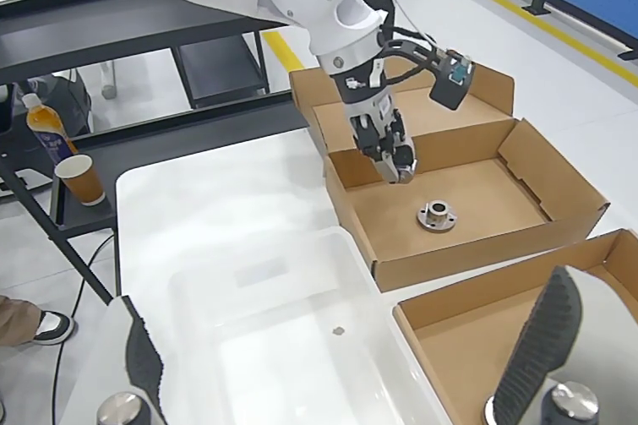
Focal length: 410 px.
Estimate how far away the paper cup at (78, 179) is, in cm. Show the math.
Actual span ~ 11.3 cm
Edge pixels: (69, 156), (89, 206)
Span in pixels = sqrt((89 - 69)**2 + (206 - 156)**2) = 54 px
Distance from the camera = focal length * actual span / span in pixels = 410 * 11.3 / 54 = 85.8 cm
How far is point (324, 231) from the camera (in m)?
0.46
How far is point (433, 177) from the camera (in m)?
0.65
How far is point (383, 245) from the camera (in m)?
0.55
